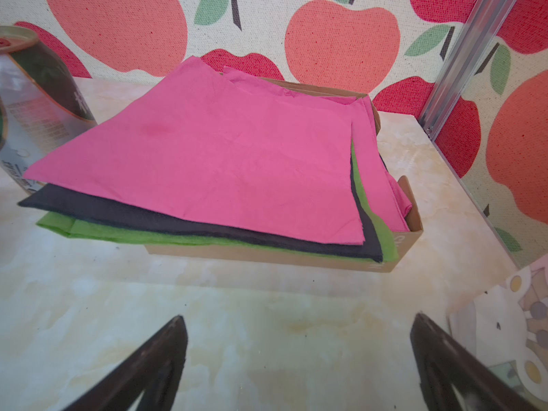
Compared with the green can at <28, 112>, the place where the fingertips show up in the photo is lower.
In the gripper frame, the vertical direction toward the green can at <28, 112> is up.
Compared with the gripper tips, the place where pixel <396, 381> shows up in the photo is lower.
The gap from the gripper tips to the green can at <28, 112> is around 7.9 in.
